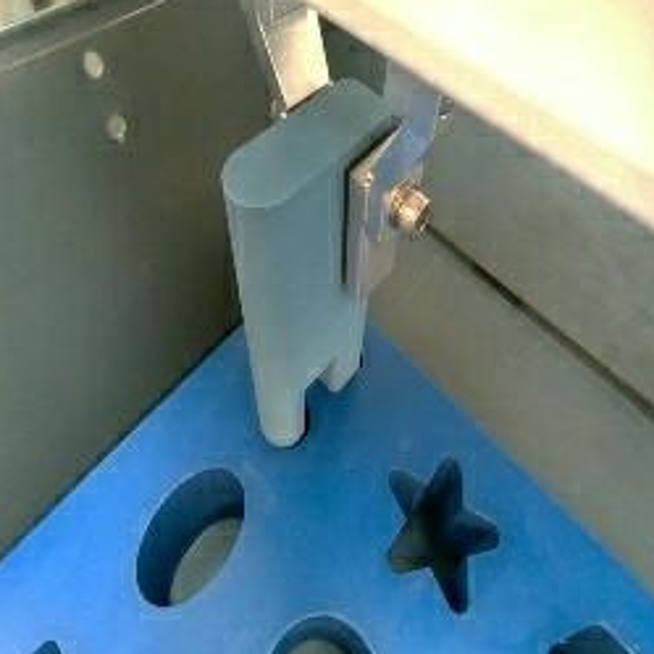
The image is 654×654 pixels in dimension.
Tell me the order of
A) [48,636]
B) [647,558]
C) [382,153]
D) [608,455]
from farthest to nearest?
[608,455]
[647,558]
[48,636]
[382,153]

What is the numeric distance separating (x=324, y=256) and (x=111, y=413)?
0.462 feet

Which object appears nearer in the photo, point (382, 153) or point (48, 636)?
point (382, 153)

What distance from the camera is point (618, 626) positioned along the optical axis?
0.150m

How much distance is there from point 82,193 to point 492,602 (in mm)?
202

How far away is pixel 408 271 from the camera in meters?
0.294

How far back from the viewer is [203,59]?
0.187m

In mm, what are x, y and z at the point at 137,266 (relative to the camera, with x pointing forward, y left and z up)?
(193, 90, 22)

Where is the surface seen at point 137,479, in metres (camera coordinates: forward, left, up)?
(0.170, 0.080, -0.048)

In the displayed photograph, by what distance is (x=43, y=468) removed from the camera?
18.7 centimetres

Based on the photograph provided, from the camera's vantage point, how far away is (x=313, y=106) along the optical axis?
0.124 m

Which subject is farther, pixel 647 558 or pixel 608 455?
pixel 608 455

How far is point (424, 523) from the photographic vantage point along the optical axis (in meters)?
0.198

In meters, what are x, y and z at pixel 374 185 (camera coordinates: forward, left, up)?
(0.117, -0.013, 0.030)

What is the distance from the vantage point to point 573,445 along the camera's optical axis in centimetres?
23.9

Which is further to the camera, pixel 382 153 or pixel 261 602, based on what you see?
pixel 261 602

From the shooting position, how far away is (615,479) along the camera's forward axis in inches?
9.08

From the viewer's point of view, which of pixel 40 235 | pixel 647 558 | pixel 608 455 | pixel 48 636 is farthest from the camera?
pixel 608 455

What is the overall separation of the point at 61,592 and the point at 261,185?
0.135 metres

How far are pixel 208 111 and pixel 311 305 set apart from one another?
0.107m

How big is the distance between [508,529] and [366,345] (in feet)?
0.285

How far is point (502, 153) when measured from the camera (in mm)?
282

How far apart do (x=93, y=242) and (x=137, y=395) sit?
6.6 centimetres
